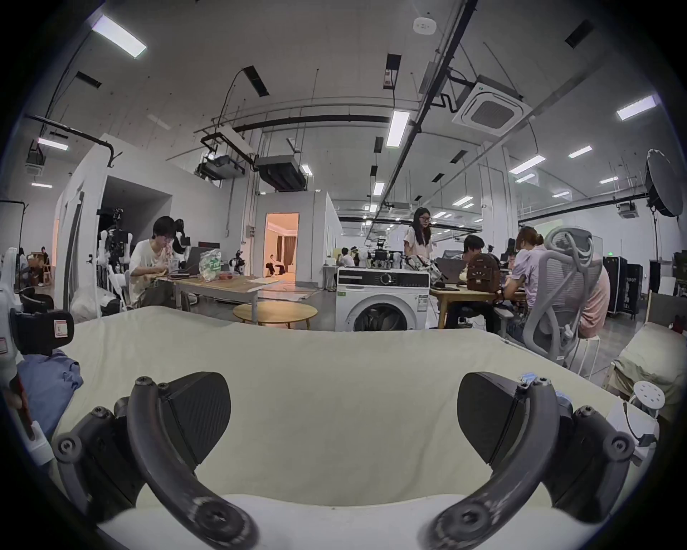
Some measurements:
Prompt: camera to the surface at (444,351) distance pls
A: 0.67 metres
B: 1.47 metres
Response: A

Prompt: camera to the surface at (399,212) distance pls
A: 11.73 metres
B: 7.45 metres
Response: B

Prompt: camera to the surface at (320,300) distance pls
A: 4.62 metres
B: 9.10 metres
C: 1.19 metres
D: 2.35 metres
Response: A

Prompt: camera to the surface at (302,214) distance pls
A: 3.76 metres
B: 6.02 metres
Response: B

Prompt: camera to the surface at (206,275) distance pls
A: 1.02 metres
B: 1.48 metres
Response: A

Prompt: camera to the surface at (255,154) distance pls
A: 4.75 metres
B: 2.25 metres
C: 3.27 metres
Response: A

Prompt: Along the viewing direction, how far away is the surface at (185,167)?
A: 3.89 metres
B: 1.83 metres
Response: A

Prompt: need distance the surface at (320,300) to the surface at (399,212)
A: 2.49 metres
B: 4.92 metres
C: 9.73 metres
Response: B

